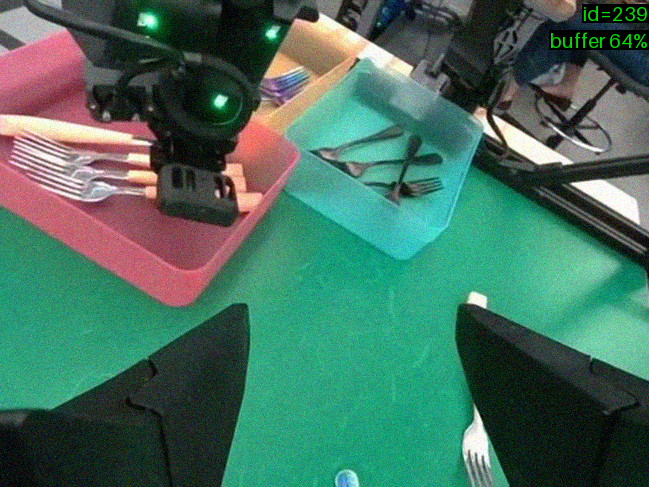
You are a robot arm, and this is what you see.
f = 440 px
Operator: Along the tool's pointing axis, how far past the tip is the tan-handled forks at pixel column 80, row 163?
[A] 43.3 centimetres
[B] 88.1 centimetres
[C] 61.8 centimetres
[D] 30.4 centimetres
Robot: [D] 30.4 centimetres
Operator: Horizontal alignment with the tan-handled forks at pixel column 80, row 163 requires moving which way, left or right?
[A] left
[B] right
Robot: [A] left
